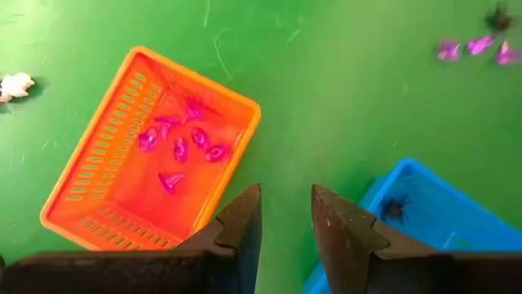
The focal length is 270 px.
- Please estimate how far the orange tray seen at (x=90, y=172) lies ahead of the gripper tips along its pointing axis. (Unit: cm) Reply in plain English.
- Approx. 9.7 centimetres.
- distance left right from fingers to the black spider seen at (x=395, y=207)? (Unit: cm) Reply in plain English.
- I'd say 11.3 centimetres to the right.
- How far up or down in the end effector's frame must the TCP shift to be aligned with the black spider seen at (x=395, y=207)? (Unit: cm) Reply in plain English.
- Move the gripper 7.9 centimetres down.
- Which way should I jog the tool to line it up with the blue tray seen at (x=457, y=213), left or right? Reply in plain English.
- Easy: right.
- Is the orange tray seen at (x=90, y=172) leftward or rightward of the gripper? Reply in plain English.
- Left, I think.
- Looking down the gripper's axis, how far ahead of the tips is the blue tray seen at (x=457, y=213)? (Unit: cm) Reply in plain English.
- Approximately 8.5 centimetres.
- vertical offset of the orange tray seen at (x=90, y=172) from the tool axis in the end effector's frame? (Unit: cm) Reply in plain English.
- Move 3.5 centimetres down.
